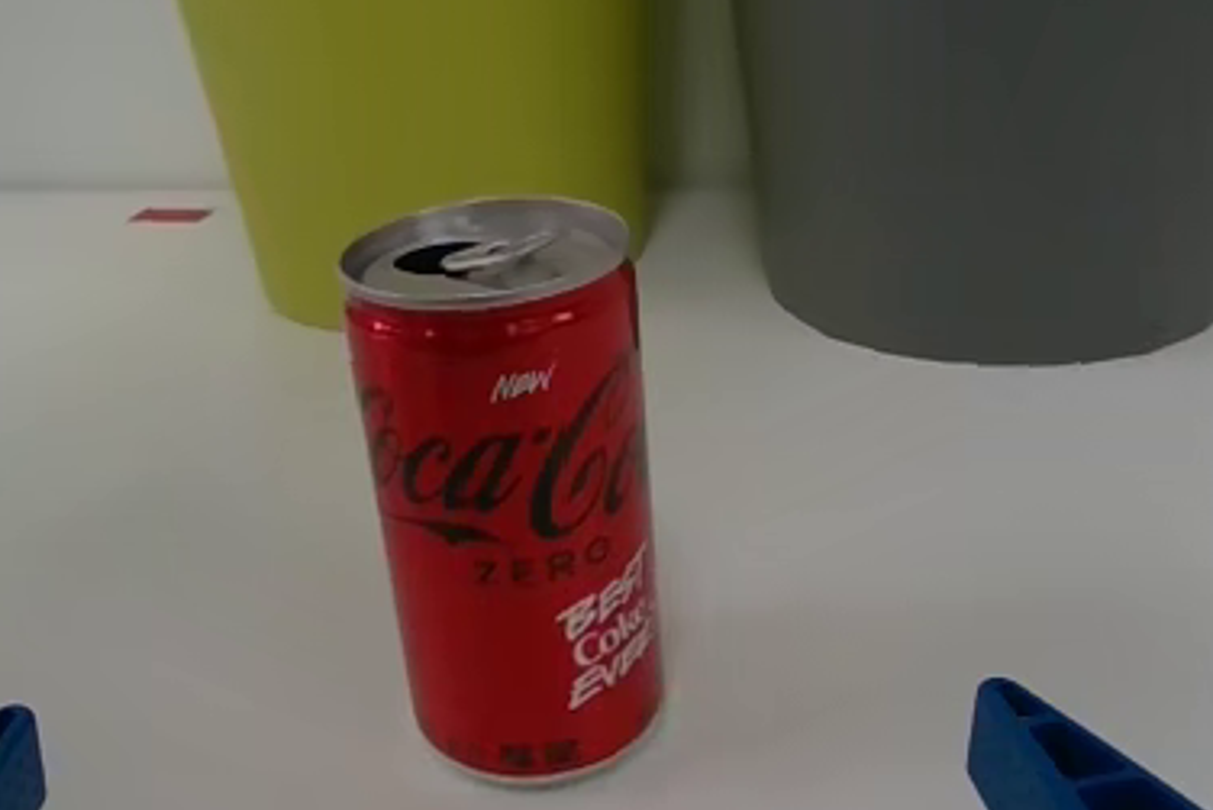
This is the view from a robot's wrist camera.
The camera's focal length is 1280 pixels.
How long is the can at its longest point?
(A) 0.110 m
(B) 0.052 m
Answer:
(A)
